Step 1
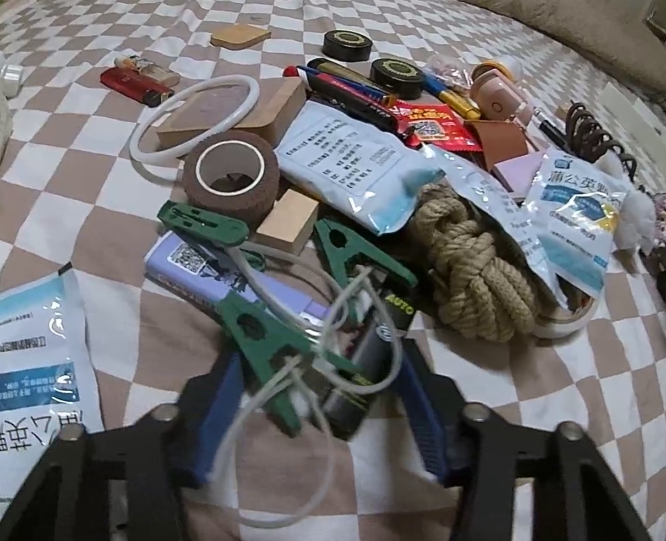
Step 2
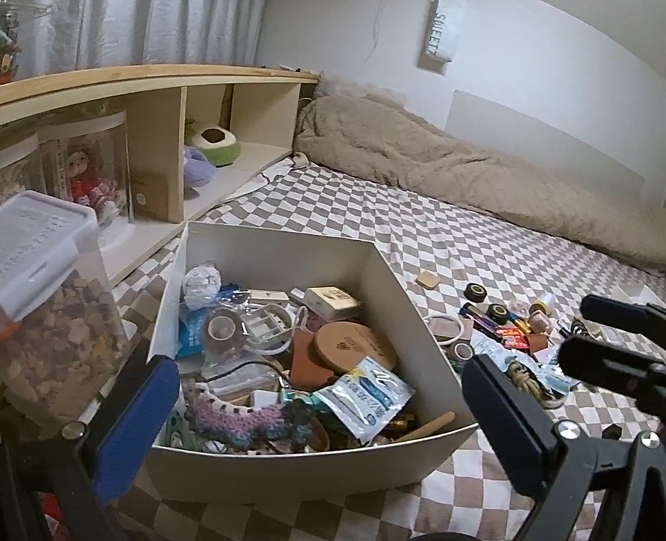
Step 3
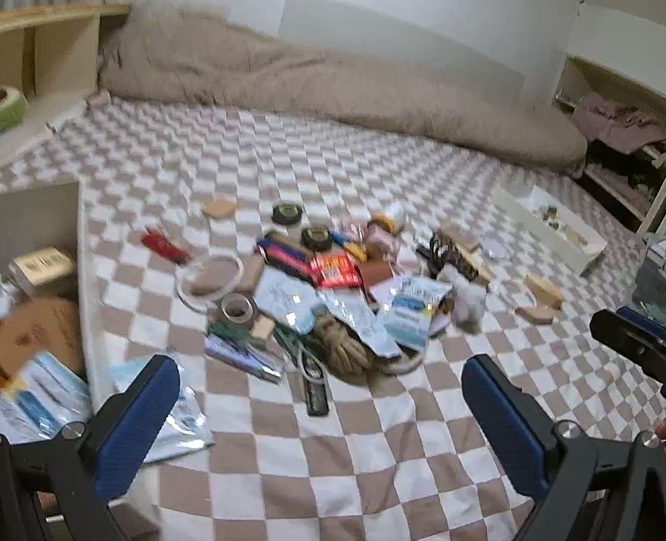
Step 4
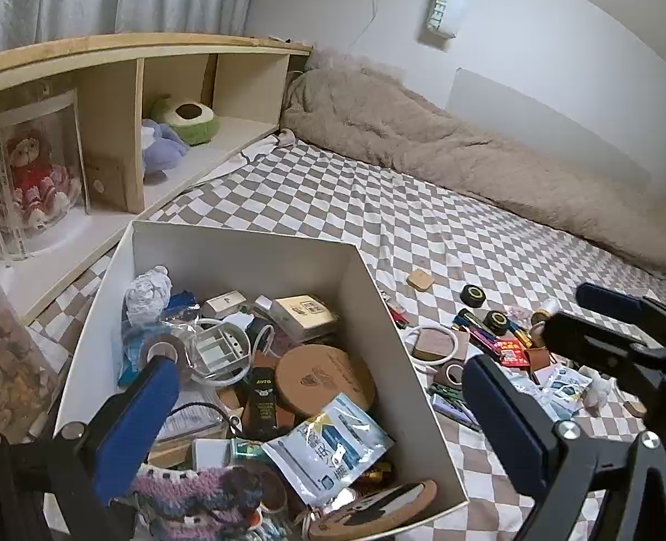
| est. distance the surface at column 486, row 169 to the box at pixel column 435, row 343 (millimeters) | 824 |
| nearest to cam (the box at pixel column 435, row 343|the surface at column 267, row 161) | box at pixel column 435, row 343 |
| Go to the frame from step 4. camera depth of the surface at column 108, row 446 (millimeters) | 61 |
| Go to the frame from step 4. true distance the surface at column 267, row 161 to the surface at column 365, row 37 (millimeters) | 752 |
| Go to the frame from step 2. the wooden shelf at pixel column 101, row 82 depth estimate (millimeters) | 273 |
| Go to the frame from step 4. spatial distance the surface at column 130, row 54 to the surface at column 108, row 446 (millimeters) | 449 |
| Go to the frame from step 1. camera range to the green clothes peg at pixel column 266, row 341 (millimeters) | 109 |
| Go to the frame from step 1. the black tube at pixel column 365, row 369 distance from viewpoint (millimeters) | 117 |
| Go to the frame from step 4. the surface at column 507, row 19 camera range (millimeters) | 930 |
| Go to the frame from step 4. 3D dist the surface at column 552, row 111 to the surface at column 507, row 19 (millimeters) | 428 |
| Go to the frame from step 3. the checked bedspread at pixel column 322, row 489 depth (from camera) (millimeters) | 228 |
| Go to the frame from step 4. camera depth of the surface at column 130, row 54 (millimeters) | 306 |
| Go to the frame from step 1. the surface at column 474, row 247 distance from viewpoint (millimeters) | 124 |
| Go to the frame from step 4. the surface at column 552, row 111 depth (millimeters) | 1092 |
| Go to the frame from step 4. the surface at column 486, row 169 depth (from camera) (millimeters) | 1037 |
